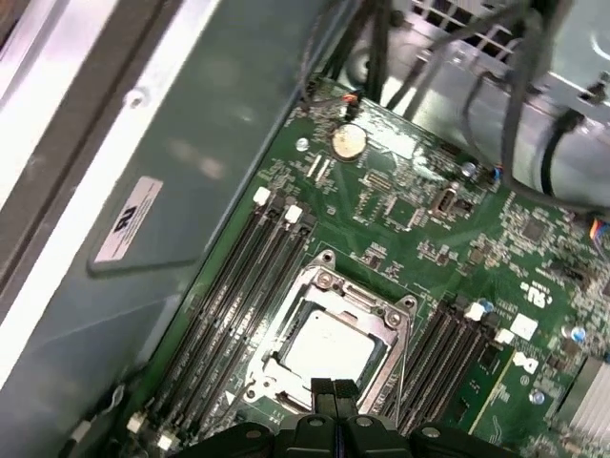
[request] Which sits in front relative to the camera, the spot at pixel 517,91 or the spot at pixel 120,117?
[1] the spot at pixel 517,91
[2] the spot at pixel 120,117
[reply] [2]
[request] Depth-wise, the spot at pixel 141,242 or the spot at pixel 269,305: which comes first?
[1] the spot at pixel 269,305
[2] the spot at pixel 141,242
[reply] [2]
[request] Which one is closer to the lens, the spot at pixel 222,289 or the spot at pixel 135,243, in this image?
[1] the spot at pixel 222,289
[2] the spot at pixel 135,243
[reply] [2]
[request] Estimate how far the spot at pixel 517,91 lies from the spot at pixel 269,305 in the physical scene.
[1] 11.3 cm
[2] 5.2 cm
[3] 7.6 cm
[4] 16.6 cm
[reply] [4]
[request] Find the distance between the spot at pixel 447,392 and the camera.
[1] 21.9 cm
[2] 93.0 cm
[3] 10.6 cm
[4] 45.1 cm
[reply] [1]
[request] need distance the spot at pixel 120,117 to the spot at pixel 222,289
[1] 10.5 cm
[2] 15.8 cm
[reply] [2]
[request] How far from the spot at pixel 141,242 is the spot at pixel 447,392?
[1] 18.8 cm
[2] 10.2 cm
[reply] [1]
